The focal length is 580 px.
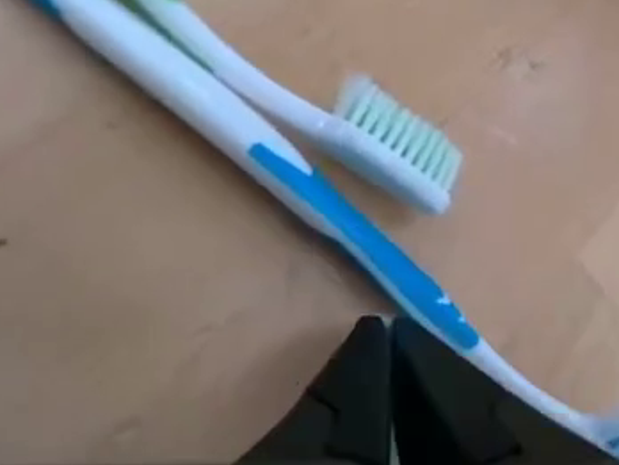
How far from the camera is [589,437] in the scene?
5.01 inches

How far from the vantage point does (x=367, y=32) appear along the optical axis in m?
0.134

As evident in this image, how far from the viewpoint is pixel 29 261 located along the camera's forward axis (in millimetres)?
102

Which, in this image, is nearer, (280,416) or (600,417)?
(280,416)

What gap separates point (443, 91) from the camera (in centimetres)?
13.8

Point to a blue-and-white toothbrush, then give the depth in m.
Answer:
(308, 196), 0.112 m

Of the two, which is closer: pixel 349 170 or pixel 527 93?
pixel 349 170

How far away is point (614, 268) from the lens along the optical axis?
0.144 metres

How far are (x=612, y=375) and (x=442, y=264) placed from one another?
53mm

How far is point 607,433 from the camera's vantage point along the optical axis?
0.423 feet

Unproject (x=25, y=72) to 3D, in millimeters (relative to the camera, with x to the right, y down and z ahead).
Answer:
(-52, -29, 108)

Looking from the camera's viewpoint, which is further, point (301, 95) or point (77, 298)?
point (301, 95)

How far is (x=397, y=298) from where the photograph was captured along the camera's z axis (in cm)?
11.7

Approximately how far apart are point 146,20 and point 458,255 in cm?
8.1

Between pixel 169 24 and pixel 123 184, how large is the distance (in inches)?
1.29

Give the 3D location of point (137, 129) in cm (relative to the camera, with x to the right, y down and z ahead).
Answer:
(-3.3, -2.0, 11.3)

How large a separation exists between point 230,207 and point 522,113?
0.079 m

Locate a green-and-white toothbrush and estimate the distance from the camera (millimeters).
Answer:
(290, 107), 115 millimeters

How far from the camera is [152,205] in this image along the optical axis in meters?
0.111
